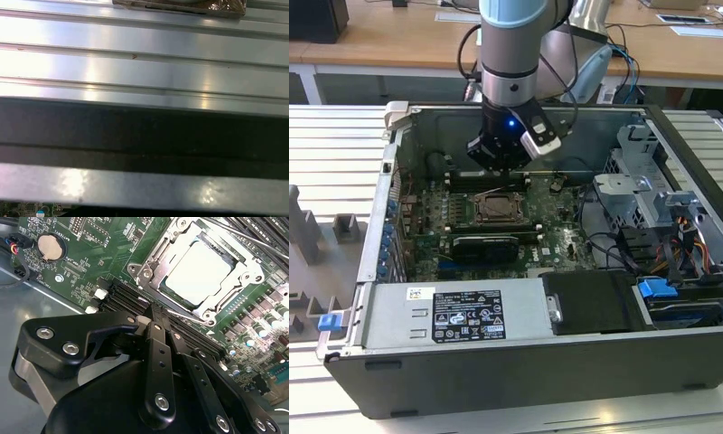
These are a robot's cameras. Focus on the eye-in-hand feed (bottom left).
front-most of the surface at column 253, row 362, the coin battery at pixel column 48, row 244	the coin battery at pixel column 48, row 244
3D dist the coin battery at pixel column 48, row 244 to the surface at column 113, row 402	141 mm
sensor-to-cpu cover at pixel column 155, row 257 distance	145 mm
